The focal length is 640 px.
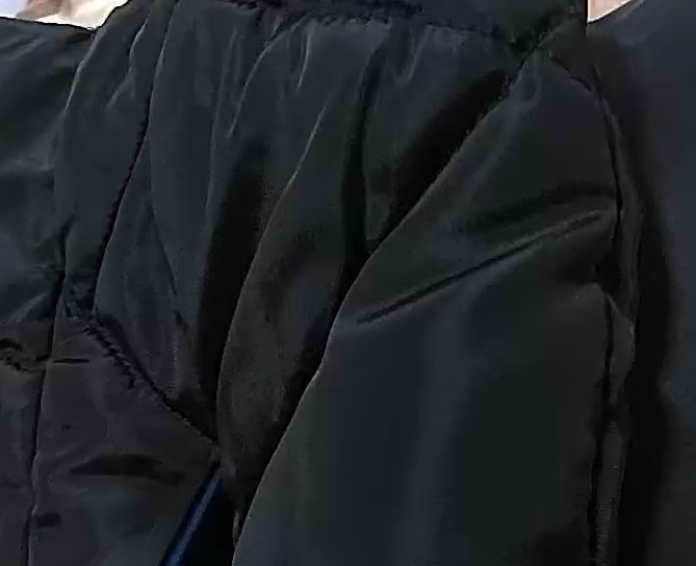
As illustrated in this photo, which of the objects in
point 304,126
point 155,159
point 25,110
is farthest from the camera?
point 25,110

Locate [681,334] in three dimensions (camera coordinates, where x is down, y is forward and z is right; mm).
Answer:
(6, 68, 39)

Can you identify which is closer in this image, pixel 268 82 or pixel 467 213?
pixel 467 213

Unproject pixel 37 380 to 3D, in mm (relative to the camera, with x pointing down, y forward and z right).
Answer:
(21, 133, -71)

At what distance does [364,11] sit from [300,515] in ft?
0.223

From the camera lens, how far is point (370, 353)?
7.1 centimetres

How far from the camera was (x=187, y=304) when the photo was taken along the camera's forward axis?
4.24 inches

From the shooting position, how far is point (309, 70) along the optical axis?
0.089 m

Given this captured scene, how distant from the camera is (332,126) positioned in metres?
0.083

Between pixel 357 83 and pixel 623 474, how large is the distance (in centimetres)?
5.9

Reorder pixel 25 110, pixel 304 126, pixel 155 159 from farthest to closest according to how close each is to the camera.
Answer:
pixel 25 110
pixel 155 159
pixel 304 126

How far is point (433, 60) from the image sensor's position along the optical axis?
0.253 feet

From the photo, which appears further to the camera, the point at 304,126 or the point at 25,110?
the point at 25,110

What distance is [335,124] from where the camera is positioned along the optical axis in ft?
0.271

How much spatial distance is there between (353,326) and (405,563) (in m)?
0.027

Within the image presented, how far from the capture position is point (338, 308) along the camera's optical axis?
0.081 metres

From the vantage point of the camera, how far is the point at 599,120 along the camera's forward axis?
0.070 meters

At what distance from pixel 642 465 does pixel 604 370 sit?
13mm

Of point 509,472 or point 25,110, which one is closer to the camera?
point 509,472

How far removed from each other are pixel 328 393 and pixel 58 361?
87 mm

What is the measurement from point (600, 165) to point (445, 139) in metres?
0.019

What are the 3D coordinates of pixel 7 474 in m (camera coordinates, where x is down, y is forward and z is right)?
(0.041, 0.125, -0.077)

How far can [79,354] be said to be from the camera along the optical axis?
0.430 feet
